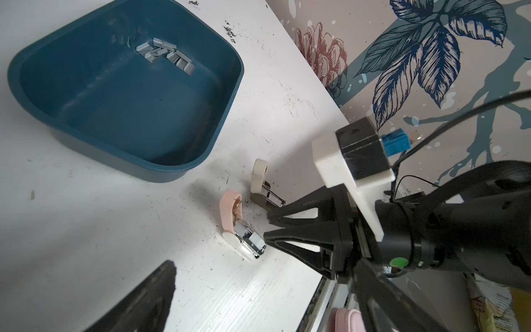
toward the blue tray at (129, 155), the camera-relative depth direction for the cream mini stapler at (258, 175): closer
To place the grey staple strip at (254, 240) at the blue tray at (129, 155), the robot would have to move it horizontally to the left in the image.
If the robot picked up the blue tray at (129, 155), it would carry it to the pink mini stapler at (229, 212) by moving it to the right in the frame.
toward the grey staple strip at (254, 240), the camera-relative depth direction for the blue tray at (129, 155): farther
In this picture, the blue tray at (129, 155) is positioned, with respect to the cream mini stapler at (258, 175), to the left.
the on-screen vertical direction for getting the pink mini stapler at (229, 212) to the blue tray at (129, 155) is up
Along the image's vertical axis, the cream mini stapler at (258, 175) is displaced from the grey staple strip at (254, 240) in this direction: up.
